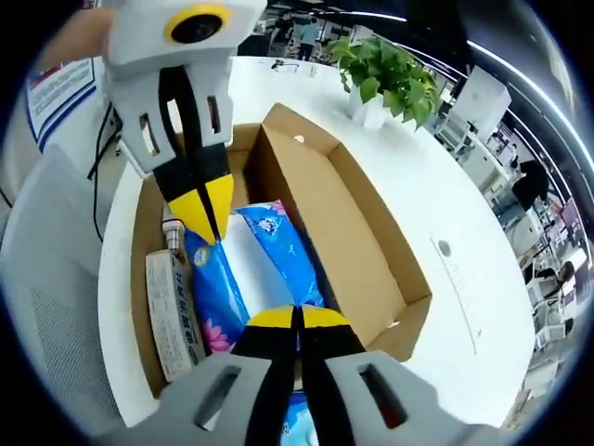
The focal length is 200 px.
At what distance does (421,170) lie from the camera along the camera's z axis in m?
0.478

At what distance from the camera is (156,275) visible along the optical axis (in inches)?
5.24

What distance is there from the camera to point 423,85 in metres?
0.370

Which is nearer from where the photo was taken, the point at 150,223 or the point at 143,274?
the point at 143,274

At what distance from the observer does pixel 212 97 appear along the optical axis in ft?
0.324

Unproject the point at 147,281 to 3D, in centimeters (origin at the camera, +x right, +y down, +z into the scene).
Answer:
(-13.2, 5.4, 12.7)

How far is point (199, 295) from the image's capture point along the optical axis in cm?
13.0

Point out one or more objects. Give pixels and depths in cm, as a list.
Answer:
- white table (464, 232): 37.0 cm

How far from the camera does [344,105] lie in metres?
0.635

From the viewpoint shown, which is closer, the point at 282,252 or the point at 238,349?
the point at 238,349

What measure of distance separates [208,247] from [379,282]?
0.182 metres

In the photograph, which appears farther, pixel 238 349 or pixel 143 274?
pixel 143 274

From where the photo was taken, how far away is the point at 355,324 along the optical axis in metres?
0.131

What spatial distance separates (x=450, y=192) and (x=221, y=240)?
624mm

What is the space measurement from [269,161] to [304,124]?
0.106m

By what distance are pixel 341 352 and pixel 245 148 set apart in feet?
0.919

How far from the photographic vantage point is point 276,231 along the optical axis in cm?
15.5

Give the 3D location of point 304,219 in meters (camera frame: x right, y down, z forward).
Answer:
(0.006, 0.000, 0.172)
